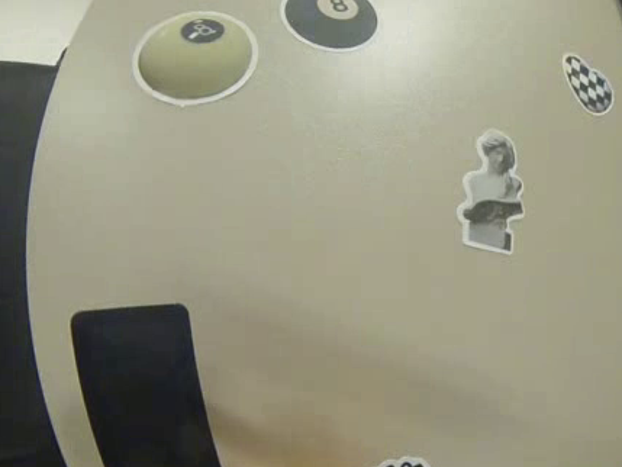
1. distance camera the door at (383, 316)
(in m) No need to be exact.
approximately 0.16 meters
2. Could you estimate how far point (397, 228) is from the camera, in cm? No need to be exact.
approximately 18 centimeters
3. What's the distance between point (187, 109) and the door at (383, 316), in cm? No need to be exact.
approximately 11 centimeters
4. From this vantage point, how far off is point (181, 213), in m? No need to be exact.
approximately 0.15 meters
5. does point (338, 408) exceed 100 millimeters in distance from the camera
yes
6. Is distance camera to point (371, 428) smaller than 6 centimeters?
no
